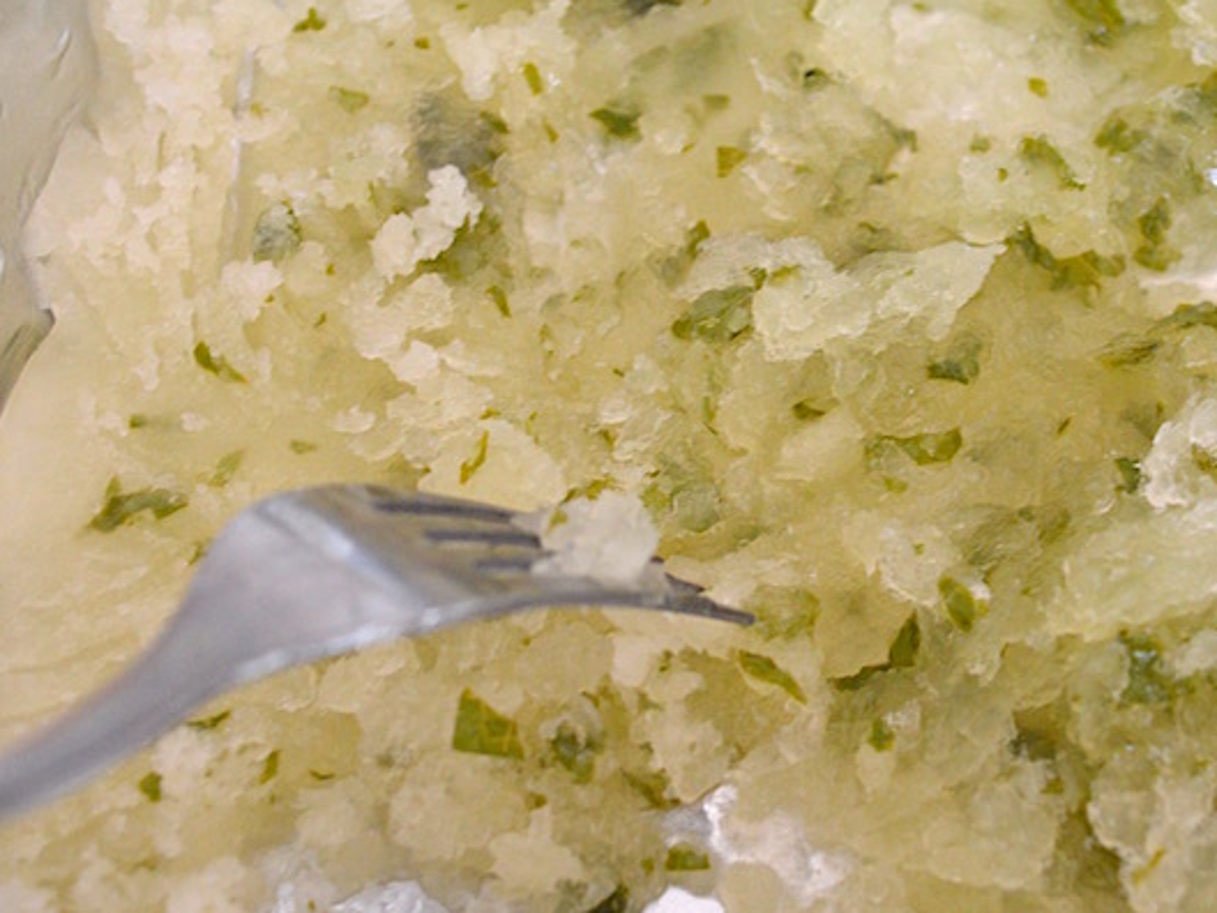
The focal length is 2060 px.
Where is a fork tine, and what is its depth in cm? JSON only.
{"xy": [439, 506], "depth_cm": 21.2}
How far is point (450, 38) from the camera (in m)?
0.26
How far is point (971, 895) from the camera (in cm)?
22.3
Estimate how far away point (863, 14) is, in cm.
25.8
